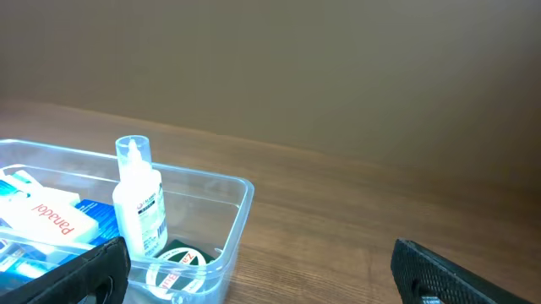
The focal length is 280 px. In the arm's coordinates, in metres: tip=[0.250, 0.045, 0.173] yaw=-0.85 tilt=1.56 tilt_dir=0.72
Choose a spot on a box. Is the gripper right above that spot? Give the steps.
Box: pixel (207, 197)
Spot straight below the gripper: below the image
Gap right in the image ≈ -0.059 m
Gap up in the image ≈ 0.194 m
Image right, in the arm's axes = (cos(yaw), sin(yaw)) = (cos(-0.85), sin(-0.85)) = (0.660, -0.751)
Image up, in the arm's axes = (-sin(yaw), cos(yaw)) = (0.751, 0.660)
Move = gap right × image right + gap up × image up = -0.059 × (0.660, -0.751) + 0.194 × (0.751, 0.660) = (0.107, 0.172) m
Goal = tip + move = (0.250, 0.045) + (0.107, 0.172) = (0.357, 0.217) m
Length of the move = √(0.107² + 0.172²) = 0.203 m
Lined up (within 0.02 m)? 0.203 ≥ 0.02, so no
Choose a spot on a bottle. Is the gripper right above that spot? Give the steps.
Bottle: pixel (138, 193)
Spot straight below the gripper: below the image
Gap right in the image ≈ -0.117 m
Gap up in the image ≈ 0.148 m
Image right, in the arm's axes = (cos(yaw), sin(yaw)) = (cos(-0.85), sin(-0.85)) = (0.660, -0.751)
Image up, in the arm's axes = (-sin(yaw), cos(yaw)) = (0.751, 0.660)
Move = gap right × image right + gap up × image up = -0.117 × (0.660, -0.751) + 0.148 × (0.751, 0.660) = (0.034, 0.186) m
Goal = tip + move = (0.250, 0.045) + (0.034, 0.186) = (0.284, 0.231) m
Length of the move = √(0.034² + 0.186²) = 0.189 m
Lined up (within 0.02 m)? 0.189 ≥ 0.02, so no
